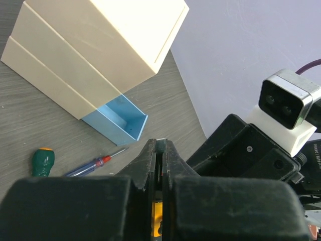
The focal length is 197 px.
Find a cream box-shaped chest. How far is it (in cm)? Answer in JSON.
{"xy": [100, 45], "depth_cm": 25.6}
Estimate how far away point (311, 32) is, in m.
0.555
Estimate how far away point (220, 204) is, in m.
0.032
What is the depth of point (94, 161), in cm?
41.0
